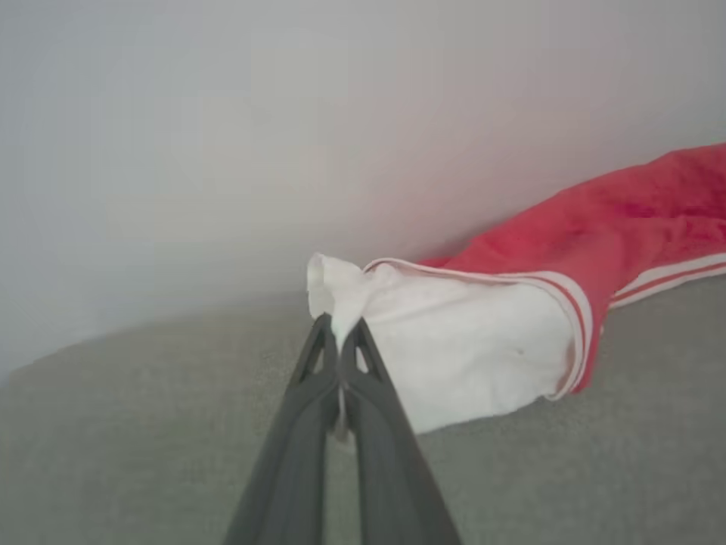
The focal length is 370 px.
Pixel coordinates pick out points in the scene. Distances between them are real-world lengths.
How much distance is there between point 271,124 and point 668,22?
9.45 inches

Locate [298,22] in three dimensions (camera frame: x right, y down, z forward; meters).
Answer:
(-0.033, -0.129, 0.184)

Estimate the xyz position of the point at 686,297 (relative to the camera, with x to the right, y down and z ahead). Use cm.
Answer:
(20.5, 1.6, 23.8)

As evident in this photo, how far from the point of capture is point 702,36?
0.217 metres

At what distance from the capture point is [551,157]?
0.279 meters

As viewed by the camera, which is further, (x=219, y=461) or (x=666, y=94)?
(x=666, y=94)

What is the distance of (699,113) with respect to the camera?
0.873 feet

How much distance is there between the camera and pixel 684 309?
9.13 inches

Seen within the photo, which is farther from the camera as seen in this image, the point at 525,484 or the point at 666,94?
the point at 666,94

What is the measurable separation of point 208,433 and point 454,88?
236 mm

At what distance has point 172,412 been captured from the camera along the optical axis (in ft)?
0.627

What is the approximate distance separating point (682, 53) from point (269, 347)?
310mm

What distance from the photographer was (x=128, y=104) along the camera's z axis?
0.676ft

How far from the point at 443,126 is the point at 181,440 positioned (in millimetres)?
238

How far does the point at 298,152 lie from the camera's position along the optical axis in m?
0.244

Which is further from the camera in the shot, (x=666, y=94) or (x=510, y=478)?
(x=666, y=94)

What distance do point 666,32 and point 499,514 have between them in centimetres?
27.6

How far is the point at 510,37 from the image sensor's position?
0.202 m

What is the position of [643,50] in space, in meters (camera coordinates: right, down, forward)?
(0.170, -0.134, 0.220)

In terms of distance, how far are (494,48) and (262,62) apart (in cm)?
12.9

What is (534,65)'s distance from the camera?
21.8 cm
